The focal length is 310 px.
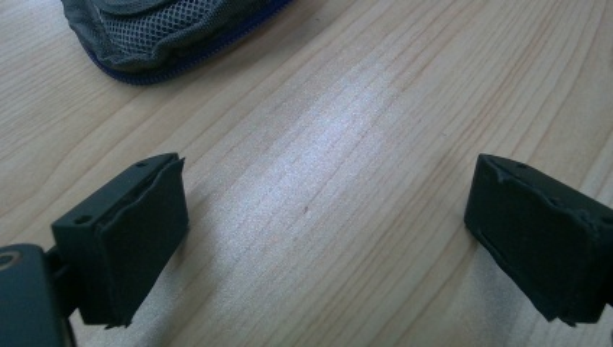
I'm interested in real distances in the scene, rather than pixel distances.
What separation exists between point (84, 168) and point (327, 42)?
0.10 m

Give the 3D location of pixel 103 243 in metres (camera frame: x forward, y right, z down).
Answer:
(0.058, -0.038, 0.013)

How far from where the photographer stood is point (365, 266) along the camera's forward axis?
0.309 feet

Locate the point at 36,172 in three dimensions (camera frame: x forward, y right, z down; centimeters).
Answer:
(10.5, -9.1, 0.0)

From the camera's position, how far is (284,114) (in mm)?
115

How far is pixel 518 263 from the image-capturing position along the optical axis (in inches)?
2.89

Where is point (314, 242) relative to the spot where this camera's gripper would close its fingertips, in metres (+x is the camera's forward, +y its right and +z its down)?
(-0.015, -0.007, 0.019)

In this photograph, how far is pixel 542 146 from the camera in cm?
11.1

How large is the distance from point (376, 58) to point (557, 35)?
8.0 centimetres

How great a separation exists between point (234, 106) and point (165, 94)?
0.03 meters

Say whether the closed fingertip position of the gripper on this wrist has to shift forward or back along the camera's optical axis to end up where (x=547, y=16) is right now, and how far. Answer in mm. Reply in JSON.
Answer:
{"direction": "forward", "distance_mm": 26}

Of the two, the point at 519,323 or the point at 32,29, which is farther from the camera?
the point at 32,29

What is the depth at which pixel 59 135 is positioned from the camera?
0.11 m

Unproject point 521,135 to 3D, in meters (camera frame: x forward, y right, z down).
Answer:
(0.113, 0.078, -0.014)

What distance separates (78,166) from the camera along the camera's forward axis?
0.11 meters

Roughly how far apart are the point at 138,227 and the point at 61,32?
115mm

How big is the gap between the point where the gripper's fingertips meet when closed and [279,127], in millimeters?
27

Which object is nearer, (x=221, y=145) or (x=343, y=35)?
(x=221, y=145)

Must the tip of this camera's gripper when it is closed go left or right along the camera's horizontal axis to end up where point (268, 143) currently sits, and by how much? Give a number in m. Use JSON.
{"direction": "left", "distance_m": 0.023}

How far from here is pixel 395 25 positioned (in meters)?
0.13

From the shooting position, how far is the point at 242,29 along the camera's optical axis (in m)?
0.11

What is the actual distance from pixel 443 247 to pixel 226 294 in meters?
0.07

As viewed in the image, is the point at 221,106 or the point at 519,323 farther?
the point at 221,106

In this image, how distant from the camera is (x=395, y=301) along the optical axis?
3.56 inches

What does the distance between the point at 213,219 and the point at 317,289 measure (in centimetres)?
3.9
